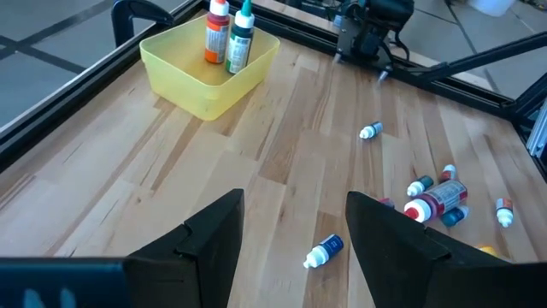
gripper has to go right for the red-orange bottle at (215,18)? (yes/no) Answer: no
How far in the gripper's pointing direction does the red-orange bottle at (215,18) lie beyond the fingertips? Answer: 14.5 inches
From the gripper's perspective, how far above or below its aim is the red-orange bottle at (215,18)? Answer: up: 4.3 inches
